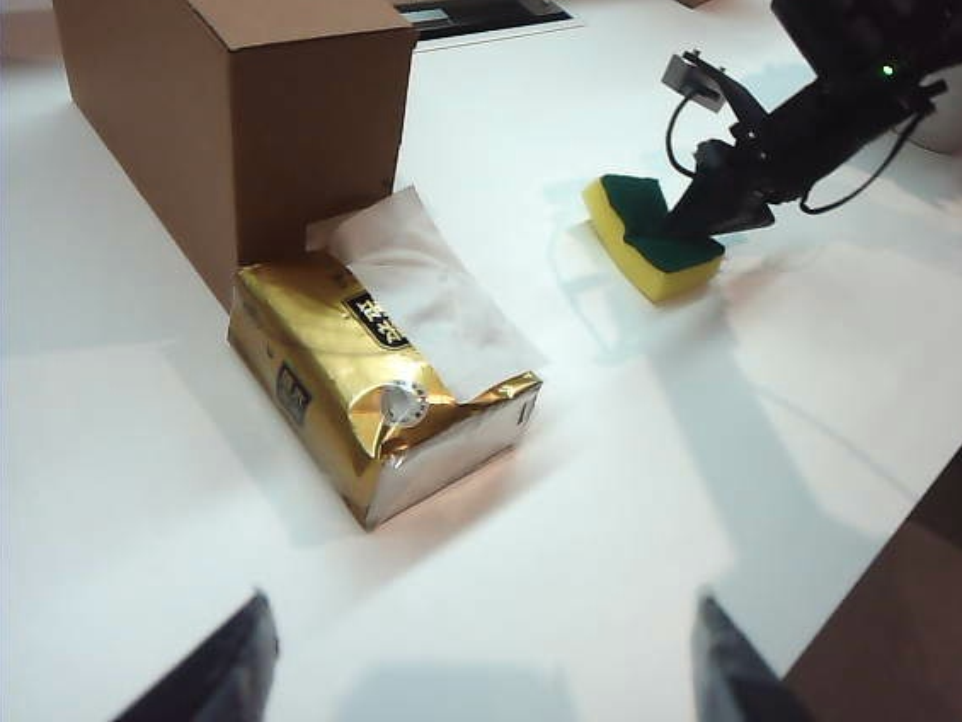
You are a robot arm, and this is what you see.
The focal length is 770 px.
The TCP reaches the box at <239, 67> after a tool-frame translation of 12.4 centimeters to the left, 1.4 centimeters up and 26.2 centimeters forward.
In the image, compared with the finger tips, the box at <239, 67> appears higher.
